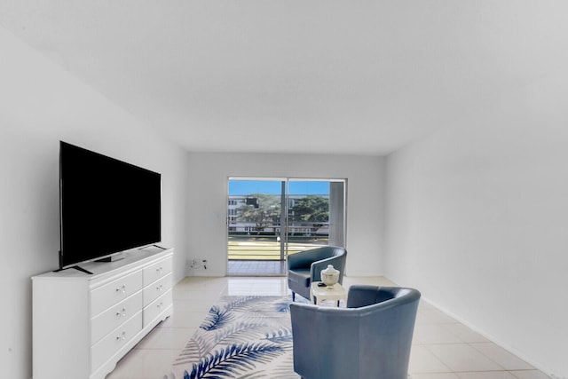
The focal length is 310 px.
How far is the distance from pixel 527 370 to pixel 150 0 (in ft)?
12.9

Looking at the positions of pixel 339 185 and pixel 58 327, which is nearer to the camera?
pixel 58 327

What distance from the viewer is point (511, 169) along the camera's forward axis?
3.02 meters

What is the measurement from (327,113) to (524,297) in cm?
266

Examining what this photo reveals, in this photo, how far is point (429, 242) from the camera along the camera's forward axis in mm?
4547

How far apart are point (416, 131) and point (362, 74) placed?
2.26 m

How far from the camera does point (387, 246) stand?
247 inches

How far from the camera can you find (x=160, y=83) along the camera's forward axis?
2.86 meters

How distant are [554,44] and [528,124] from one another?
0.87m

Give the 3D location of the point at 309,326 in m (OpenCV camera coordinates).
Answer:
(0.18, 0.99, 2.27)

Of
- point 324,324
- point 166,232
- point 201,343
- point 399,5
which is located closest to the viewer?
point 399,5

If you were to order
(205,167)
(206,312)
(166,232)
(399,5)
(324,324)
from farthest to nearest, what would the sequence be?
1. (205,167)
2. (166,232)
3. (206,312)
4. (324,324)
5. (399,5)

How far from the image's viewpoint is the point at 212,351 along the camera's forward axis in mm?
2992

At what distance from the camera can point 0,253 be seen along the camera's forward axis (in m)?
2.02

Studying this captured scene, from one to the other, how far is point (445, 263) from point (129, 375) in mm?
3798

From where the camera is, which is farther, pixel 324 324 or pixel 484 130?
pixel 484 130

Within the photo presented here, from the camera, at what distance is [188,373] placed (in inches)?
103

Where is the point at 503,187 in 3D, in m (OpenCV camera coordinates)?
(2.19, -0.02, 3.12)

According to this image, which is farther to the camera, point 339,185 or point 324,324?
point 339,185

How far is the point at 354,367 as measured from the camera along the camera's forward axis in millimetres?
2082

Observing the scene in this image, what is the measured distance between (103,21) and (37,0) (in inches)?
12.4

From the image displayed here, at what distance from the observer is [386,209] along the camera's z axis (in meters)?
6.34

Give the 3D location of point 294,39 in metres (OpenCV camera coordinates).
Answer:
(0.07, -1.01, 2.11)
